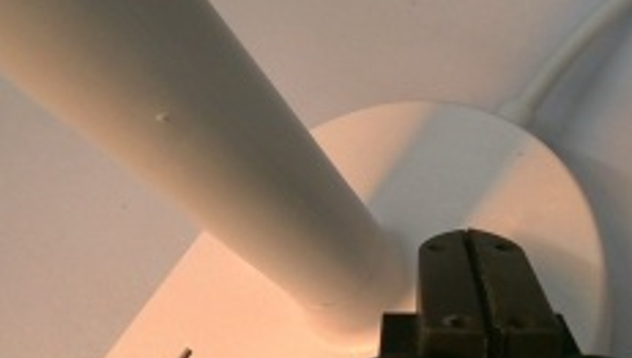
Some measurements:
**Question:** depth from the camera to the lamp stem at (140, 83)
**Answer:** Maybe 2.7 inches.

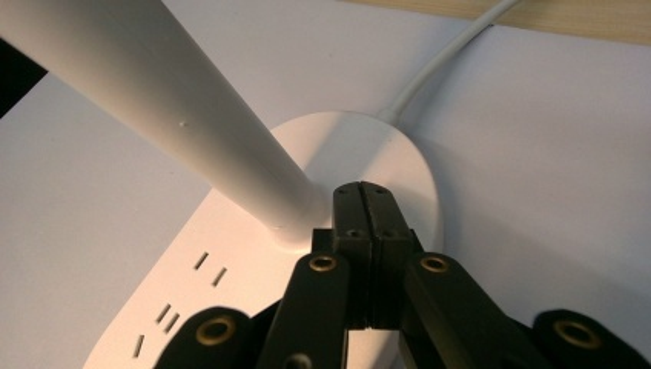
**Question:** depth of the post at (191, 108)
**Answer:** Maybe 2.6 inches.

